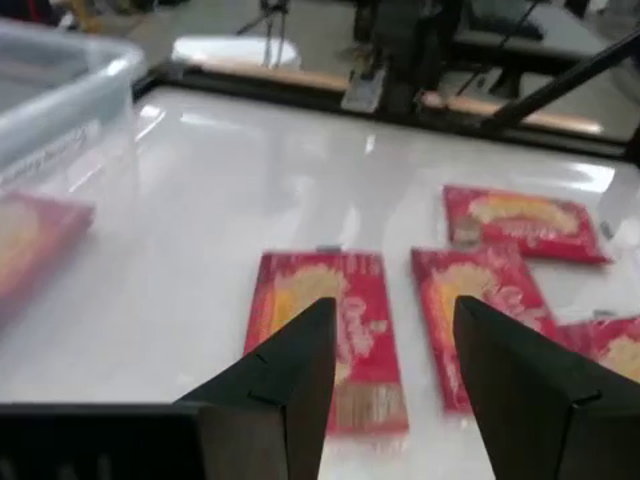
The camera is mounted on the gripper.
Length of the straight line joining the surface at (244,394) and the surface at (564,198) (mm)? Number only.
554
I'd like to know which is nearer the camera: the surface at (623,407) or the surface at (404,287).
surface at (623,407)
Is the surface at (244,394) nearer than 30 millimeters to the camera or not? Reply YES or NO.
NO.
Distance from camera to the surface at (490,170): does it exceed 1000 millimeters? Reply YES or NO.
NO.
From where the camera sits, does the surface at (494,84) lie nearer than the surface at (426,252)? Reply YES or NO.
NO.
